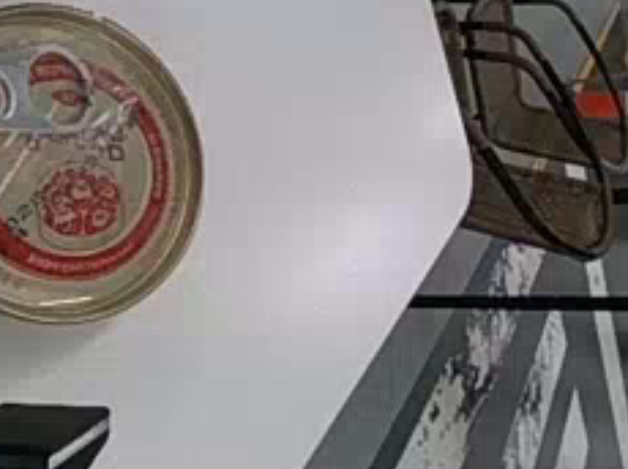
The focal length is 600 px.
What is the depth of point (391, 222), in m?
0.334
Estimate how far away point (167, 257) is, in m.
0.164
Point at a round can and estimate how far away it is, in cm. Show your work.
Position in the image: (55, 164)
Opposite edges: (53, 6), (53, 320)
Size in pixels = 320 − 6 = 314 px
Actual size ≈ 7.4 cm
Depth = focal length × actual size / size in pixels = 600 × 7.4 / 314 = 14.1 cm
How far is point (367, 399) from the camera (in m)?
1.692
